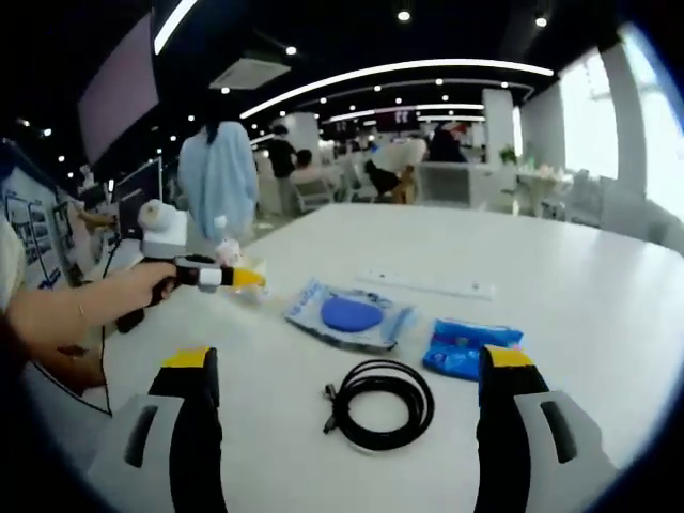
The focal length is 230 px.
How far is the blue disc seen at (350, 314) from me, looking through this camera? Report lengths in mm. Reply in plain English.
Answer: About 357 mm.
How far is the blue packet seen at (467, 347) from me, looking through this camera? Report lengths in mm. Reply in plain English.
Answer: About 248 mm.
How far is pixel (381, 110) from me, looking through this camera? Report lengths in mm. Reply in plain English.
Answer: About 2631 mm.
